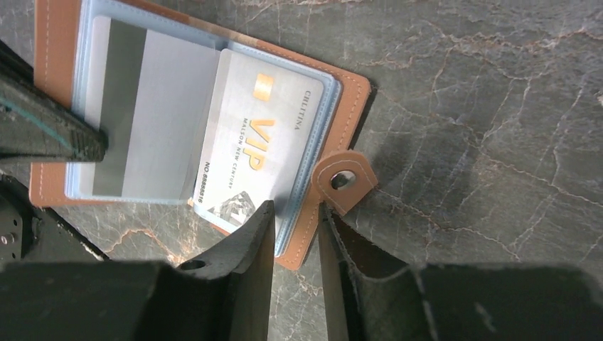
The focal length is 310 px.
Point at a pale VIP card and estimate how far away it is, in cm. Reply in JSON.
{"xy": [267, 97], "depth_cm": 14.2}
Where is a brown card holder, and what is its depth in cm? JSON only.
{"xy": [346, 163], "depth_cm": 13.4}
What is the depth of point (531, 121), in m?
0.11
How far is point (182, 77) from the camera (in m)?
0.14
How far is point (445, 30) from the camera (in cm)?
11.7
